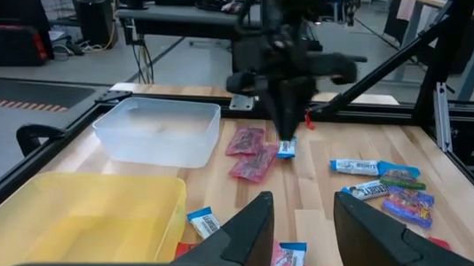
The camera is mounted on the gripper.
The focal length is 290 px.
<question>Would rotating the camera to the right push the yellow bin at (77, 217) further from the centre of view?
A: no
B: yes</question>
<answer>B</answer>
<question>Would the centre of the photo get closer to the yellow bin at (77, 217) if the yellow bin at (77, 217) were nudged slightly rightward?
A: yes
B: no</question>
<answer>A</answer>
